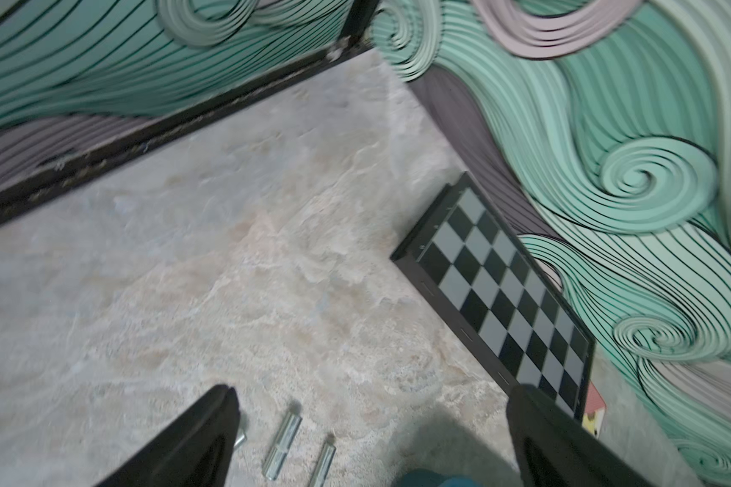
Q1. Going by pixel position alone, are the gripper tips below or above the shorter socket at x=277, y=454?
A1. above

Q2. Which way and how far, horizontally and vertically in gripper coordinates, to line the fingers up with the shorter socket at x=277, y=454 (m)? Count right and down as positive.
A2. (-0.09, 0.19)

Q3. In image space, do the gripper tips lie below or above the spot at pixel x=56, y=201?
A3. below

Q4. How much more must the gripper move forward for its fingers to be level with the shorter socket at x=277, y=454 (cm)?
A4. 8

